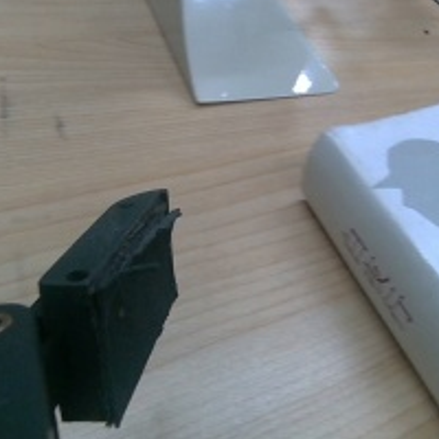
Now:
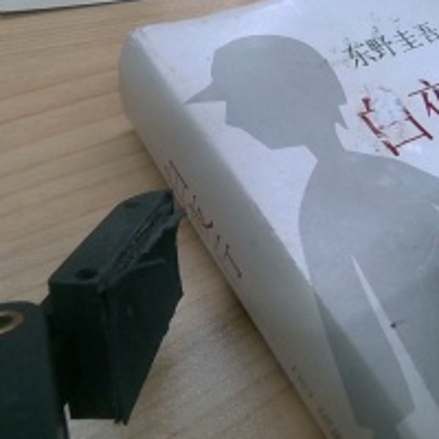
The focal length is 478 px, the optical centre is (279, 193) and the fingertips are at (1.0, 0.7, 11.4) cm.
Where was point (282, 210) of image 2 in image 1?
out of view
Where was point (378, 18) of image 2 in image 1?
out of view
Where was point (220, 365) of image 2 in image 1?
[366, 400]
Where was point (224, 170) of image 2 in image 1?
[405, 239]
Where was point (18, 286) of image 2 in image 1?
[230, 313]
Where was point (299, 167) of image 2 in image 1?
out of view
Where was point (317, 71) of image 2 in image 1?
out of view
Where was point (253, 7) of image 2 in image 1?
[409, 116]
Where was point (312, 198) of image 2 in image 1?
out of view
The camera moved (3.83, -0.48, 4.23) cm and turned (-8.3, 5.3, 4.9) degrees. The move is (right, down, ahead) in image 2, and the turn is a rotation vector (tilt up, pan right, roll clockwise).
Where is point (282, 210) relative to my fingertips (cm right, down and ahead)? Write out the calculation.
Same point in image 1: out of view, so can't triangulate
Depth by eye ≈ 10.7 cm
Right of the camera = (x − centre x) × depth ÷ focal length = (282 − 279) × 10.7 ÷ 478 = 0.1 cm
Down from the camera = (y − centre y) × depth ÷ focal length = (210 − 193) × 10.7 ÷ 478 = 0.4 cm
Offset = (right, down, depth) − fingertips = (0.1, 0.4, 10.7) − (1.0, 0.7, 11.4) = (-0.9, -0.3, -0.7) cm
Between the fingers? yes
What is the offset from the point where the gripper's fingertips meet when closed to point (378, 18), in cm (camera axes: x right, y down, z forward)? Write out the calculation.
Same point in image 1: out of view, so can't triangulate
Depth by eye ≈ 15.5 cm
Right of the camera = (x − centre x) × depth ÷ focal length = (378 − 279) × 15.5 ÷ 478 = 3.2 cm
Down from the camera = (y − centre y) × depth ÷ focal length = (18 − 193) × 15.5 ÷ 478 = -5.7 cm
Offset = (right, down, depth) − fingertips = (3.2, -5.7, 15.5) − (1.0, 0.7, 11.4) = (2.2, -6.4, 4.1) cm
Between the fingers? no
